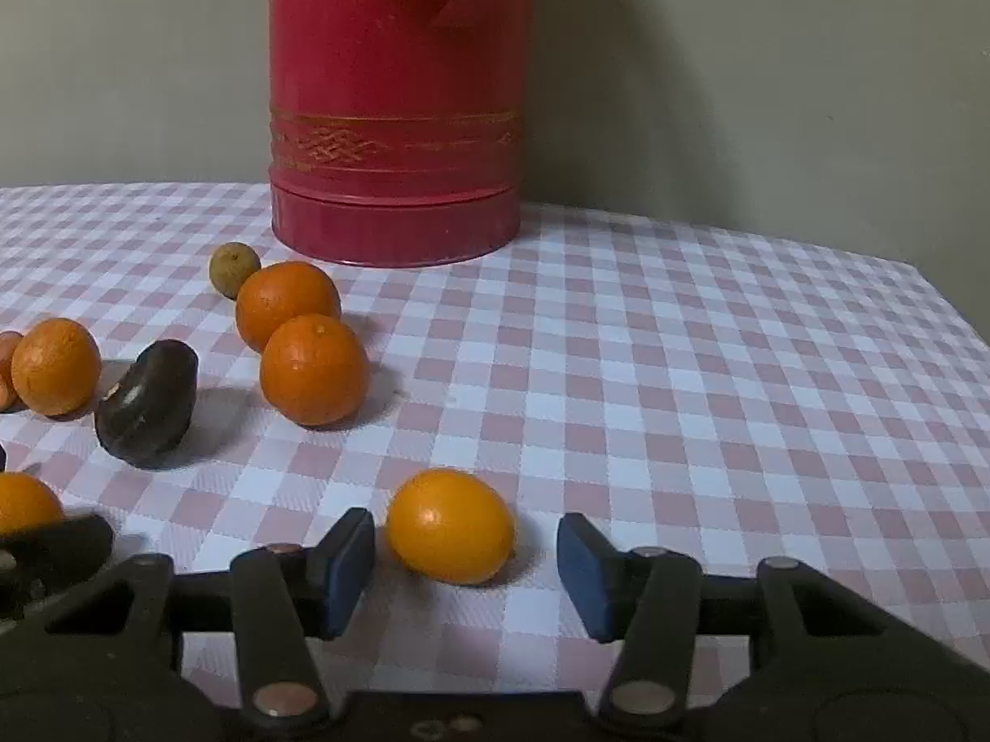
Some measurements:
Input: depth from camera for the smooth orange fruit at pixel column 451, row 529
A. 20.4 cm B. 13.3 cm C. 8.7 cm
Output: B. 13.3 cm
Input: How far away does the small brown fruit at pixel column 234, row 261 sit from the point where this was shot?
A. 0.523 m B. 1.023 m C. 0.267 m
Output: C. 0.267 m
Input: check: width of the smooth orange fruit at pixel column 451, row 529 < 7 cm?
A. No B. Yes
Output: B. Yes
